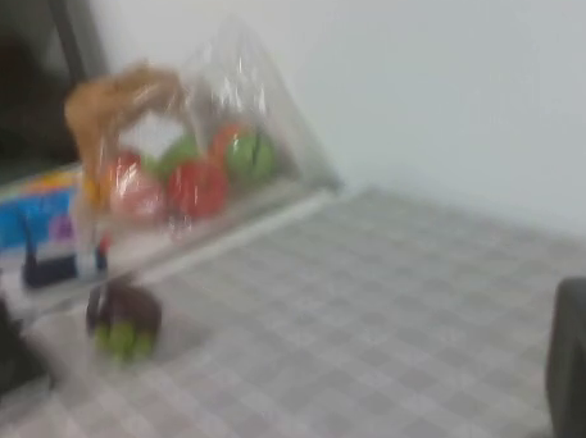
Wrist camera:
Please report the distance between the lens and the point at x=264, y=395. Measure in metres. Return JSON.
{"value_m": 0.611}
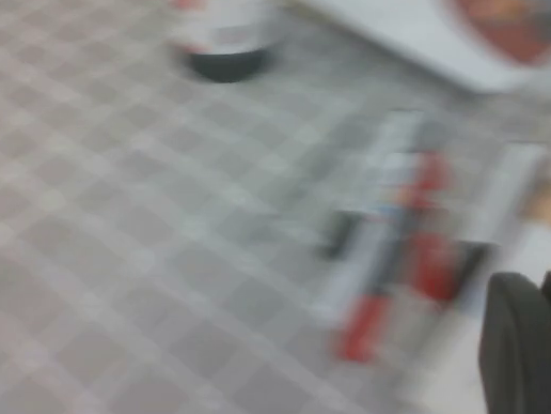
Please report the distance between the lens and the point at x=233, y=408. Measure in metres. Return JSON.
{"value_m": 0.330}
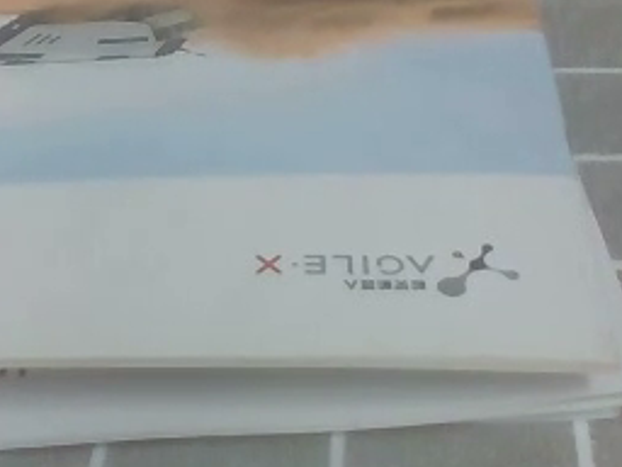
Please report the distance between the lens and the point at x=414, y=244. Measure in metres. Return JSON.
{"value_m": 0.310}
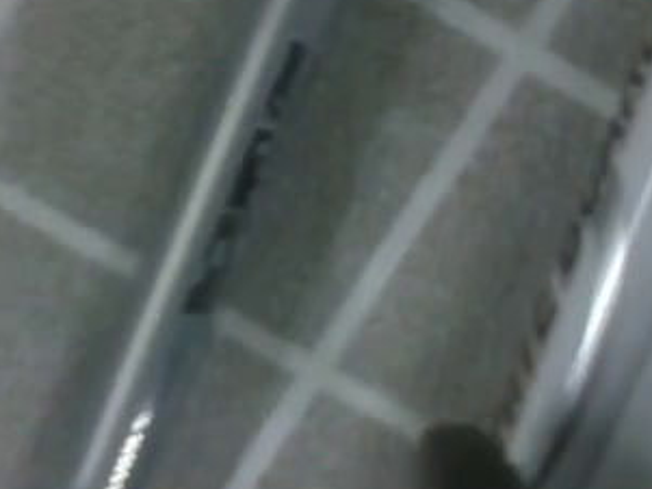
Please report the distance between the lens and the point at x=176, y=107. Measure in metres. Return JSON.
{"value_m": 0.140}
